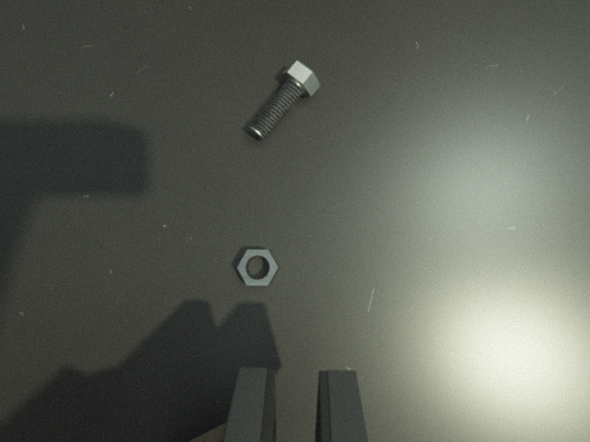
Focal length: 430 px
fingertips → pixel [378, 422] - 6.0 centimeters
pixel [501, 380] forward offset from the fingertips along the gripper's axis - 3.4 centimeters
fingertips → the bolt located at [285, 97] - 10.4 centimeters
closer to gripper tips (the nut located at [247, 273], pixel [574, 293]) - The nut located at [247, 273]
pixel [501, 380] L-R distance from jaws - 7.1 centimeters to the right
